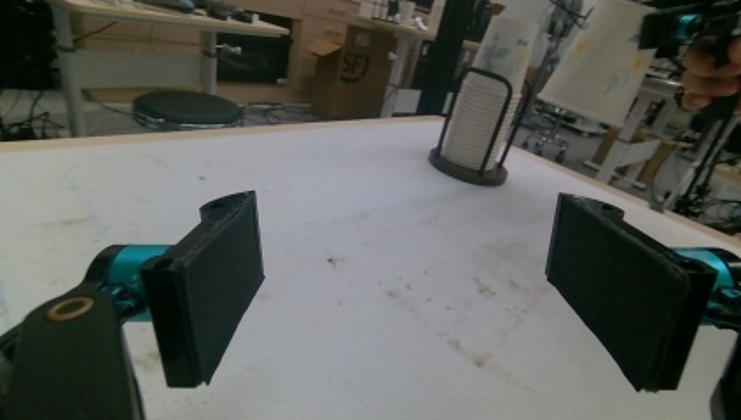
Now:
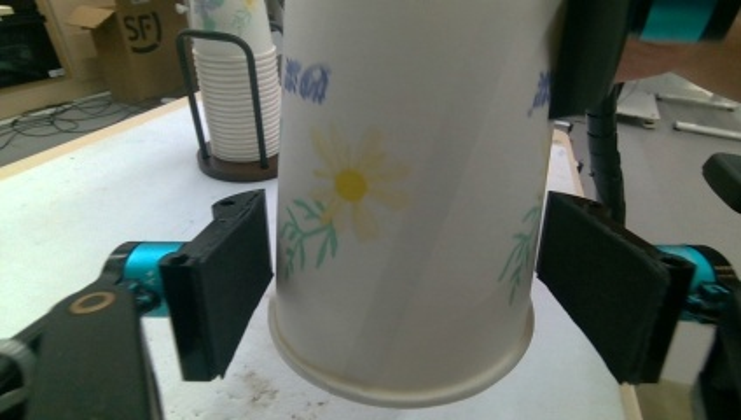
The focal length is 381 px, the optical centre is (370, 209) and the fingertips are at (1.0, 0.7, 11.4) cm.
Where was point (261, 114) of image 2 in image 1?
[496, 137]
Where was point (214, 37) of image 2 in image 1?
[490, 76]
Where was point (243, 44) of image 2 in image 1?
[510, 86]
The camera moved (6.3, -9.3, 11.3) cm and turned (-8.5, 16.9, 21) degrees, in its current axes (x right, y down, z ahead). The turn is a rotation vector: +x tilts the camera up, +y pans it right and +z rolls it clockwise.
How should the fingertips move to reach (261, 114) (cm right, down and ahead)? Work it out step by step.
Same point in image 1: (496, 137)
Lens distortion: small
Without the rotation = (496, 137) rotated by (8.5, -16.9, -21) degrees = (340, 61)
Parallax in x = 340 - 261 = 79 px
Pixels from centre = 340 - 370 = -30 px
Depth = (focal length × move right - pixels from centre × move ahead) / parallax = (381 × 6.3 - (-30) × 11.3) / 79 = (2400.3 - (-339)) / 79 = 2739.3 / 79 = 34.7 cm
Right of the camera = (x - centre x) × depth / focal length = (261 - 370) × 34.7 / 381 = -9.9 cm
Down from the camera = (y - centre y) × depth / focal length = (114 - 209) × 34.7 / 381 = -8.7 cm
From the fingertips = (right, down, depth) - fingertips = (-9.9, -8.7, 34.7) - (1.0, 0.7, 11.4) = (-10.9, -9.4, 23.3) cm
Between the fingers? no
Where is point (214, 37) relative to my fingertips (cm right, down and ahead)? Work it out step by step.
Same point in image 1: (490, 76)
Lens distortion: small
Without the rotation = (490, 76) rotated by (8.5, -16.9, -21) degrees = (313, -1)
Parallax in x = 313 - 214 = 99 px
Pixels from centre = 313 - 370 = -57 px
Depth = (focal length × move right - pixels from centre × move ahead) / parallax = (381 × 6.3 - (-57) × 11.3) / 99 = (2400.3 - (-644.1)) / 99 = 3044.4 / 99 = 30.8 cm
Right of the camera ≈ -12.8 cm
Down from the camera ≈ -14.0 cm
From the fingertips = (right, down, depth) - fingertips = (-12.8, -14.0, 30.8) - (1.0, 0.7, 11.4) = (-13.8, -14.7, 19.4) cm
Between the fingers? no
